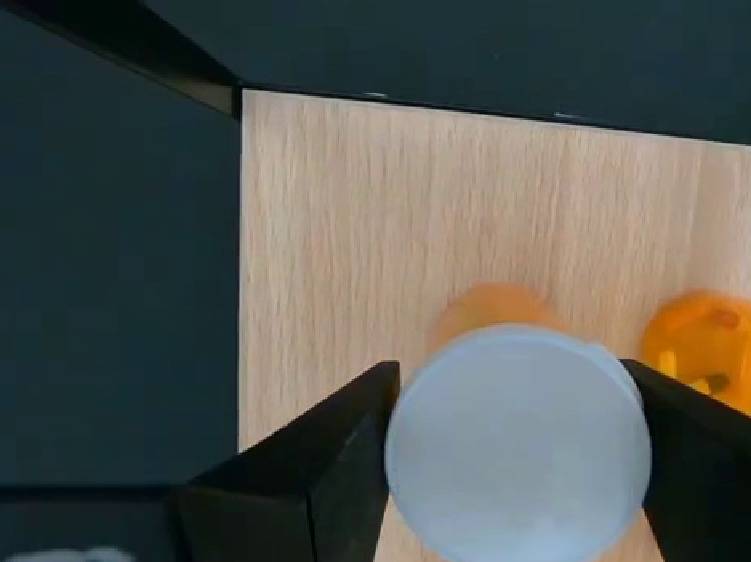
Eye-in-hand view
fingertip approach offset of the orange bottle @ (730, 345)	3.5 cm
depth to the white cap @ (518, 450)	8.3 cm
the orange bottle @ (730, 345) left or right of hand	right
